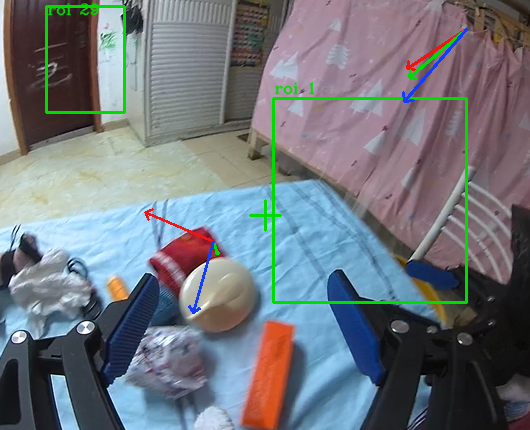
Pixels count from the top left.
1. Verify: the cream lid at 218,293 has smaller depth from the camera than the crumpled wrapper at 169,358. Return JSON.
{"estimate": false}
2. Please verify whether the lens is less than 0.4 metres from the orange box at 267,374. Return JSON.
{"estimate": true}
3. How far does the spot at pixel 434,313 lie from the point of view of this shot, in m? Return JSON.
{"estimate_m": 0.254}
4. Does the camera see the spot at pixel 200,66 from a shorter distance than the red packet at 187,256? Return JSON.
{"estimate": false}
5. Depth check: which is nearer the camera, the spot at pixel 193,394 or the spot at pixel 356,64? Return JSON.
{"estimate": "spot at pixel 193,394"}
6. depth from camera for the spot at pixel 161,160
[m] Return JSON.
{"estimate_m": 1.789}
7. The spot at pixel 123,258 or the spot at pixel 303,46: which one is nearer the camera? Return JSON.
{"estimate": "spot at pixel 123,258"}
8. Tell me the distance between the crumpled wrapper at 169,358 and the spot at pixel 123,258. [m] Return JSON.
{"estimate_m": 0.132}
